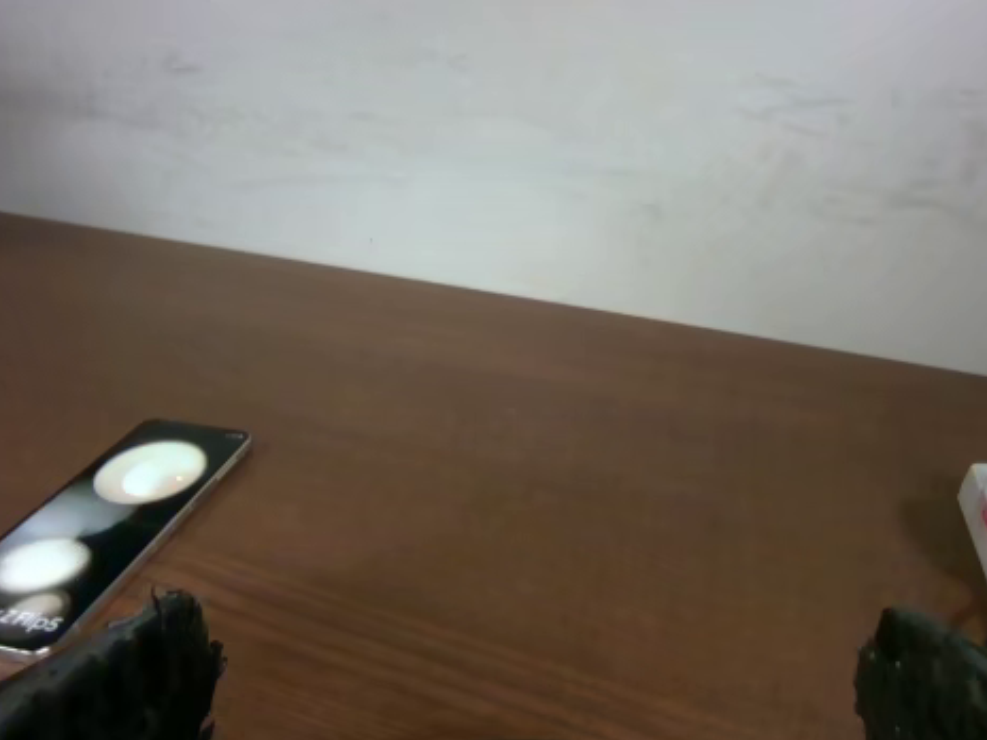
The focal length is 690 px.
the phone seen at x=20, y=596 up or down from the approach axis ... down
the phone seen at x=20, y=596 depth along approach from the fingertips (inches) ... 6
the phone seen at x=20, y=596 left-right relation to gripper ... left
